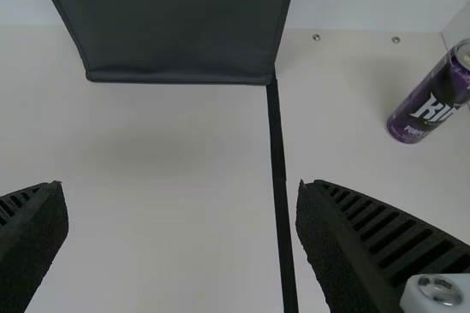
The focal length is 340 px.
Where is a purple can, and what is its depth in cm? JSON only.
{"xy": [437, 97], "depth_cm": 41.1}
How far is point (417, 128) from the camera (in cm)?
46.2
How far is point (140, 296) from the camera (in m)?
0.404
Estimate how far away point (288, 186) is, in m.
0.467
